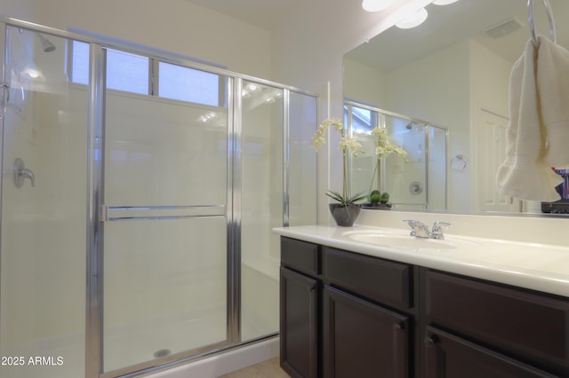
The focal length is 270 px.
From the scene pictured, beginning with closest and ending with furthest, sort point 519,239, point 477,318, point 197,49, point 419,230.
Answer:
point 477,318 < point 519,239 < point 419,230 < point 197,49

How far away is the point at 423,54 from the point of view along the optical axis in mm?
1431

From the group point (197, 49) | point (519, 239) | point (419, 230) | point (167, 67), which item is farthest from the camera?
point (197, 49)

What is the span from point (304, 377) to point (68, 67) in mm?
2265

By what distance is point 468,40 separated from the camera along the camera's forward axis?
4.08 feet

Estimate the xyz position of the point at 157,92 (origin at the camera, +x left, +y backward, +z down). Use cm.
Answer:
(95, -201, -73)

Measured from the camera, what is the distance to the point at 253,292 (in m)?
2.01

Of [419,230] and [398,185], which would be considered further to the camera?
[398,185]

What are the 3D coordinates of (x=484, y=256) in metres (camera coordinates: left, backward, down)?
(-0.63, -0.84, 0.22)

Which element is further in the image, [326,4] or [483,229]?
[326,4]

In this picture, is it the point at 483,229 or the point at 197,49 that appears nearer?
the point at 483,229

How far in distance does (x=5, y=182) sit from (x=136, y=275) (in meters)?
1.09

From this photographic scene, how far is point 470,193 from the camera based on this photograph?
122cm

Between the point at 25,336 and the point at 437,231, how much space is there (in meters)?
2.25

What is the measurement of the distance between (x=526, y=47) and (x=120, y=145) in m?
2.05

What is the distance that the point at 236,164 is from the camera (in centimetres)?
188

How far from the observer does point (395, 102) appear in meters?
1.56

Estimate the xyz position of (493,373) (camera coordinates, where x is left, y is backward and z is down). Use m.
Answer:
(-0.50, -0.64, 0.44)

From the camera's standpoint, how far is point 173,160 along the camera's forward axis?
80.6 inches

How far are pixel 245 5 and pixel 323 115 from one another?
1287 mm

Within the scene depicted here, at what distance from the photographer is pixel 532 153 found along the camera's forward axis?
0.74m

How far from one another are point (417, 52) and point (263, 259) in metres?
1.73

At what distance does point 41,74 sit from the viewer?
1.60 meters
